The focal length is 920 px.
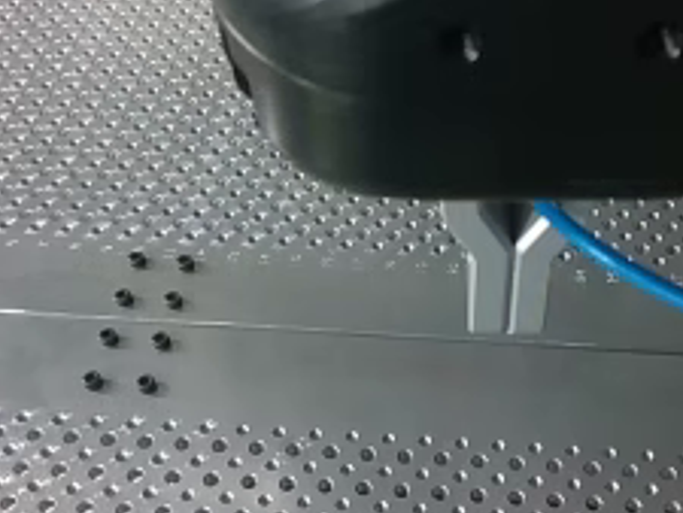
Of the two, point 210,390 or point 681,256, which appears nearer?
point 210,390

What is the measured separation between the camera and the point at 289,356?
1.764 feet

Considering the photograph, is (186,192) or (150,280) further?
(186,192)

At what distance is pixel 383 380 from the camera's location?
1.710 ft

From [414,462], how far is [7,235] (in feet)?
1.007

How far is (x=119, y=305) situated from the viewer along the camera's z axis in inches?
22.47

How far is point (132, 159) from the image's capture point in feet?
2.157

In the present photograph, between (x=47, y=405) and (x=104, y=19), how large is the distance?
36.2 centimetres

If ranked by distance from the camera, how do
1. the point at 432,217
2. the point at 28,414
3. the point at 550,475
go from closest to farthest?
the point at 550,475 → the point at 28,414 → the point at 432,217

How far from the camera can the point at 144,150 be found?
661 mm

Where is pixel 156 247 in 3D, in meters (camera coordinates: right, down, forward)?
(-0.116, -0.006, 0.601)

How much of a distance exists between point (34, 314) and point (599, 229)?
35.3 cm

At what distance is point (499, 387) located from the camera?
514 millimetres

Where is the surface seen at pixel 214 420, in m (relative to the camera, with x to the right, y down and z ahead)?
(-0.069, 0.090, 0.513)

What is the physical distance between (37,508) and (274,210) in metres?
0.233

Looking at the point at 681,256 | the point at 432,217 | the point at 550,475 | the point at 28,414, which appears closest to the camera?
the point at 550,475

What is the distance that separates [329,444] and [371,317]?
0.089 m

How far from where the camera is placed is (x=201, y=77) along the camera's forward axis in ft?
2.339

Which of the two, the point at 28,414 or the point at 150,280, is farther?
the point at 150,280

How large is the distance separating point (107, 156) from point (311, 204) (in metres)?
0.151

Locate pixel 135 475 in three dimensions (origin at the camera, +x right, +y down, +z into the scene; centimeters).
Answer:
(-10.7, 11.4, 49.4)

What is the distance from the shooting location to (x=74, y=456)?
50.4 cm

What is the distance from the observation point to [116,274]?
23.12 inches
